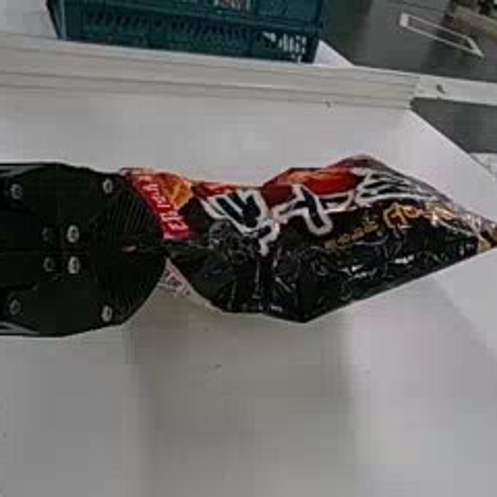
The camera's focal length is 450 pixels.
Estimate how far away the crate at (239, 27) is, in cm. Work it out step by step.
Physical size ≈ 29.1 cm
Edge pixels: (56, 31), (319, 31)
Size in the image = 319 - 56 = 263 px
Distance = focal length * physical size / size in the image = 450 * 29.1 / 263 = 49.8 cm
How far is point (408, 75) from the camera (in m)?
0.607
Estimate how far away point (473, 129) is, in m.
3.072
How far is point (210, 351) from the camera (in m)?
0.237
